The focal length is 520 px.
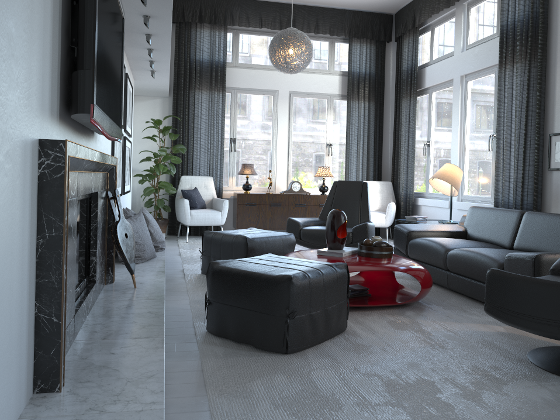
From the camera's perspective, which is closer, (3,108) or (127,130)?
(3,108)

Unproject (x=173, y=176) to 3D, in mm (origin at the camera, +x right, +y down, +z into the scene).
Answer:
(-1368, -432, 6636)

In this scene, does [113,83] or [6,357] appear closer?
[6,357]

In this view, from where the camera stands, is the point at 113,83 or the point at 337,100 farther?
the point at 337,100

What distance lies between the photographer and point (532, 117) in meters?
4.72

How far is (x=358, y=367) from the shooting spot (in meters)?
2.31

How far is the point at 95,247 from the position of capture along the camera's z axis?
8.91 ft

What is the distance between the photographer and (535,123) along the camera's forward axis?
15.4 feet

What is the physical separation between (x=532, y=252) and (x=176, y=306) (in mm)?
2168

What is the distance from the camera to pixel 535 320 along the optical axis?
214cm

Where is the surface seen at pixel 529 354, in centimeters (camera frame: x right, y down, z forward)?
(118, 68, 248)

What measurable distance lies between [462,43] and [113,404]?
18.9 ft

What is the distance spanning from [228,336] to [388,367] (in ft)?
2.60

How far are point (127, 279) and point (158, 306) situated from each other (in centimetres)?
74

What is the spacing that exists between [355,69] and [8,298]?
267 inches

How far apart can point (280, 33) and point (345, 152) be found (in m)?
2.34

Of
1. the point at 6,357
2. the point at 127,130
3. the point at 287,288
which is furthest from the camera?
the point at 127,130

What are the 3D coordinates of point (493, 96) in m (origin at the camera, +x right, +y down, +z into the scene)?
(2.29, -1.22, 5.49)

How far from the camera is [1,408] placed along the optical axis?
128 cm

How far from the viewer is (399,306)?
3377mm

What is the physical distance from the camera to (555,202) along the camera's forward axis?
14.9 feet

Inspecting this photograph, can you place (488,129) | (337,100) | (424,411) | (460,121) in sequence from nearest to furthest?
(424,411) < (488,129) < (460,121) < (337,100)

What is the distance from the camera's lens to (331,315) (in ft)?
8.75
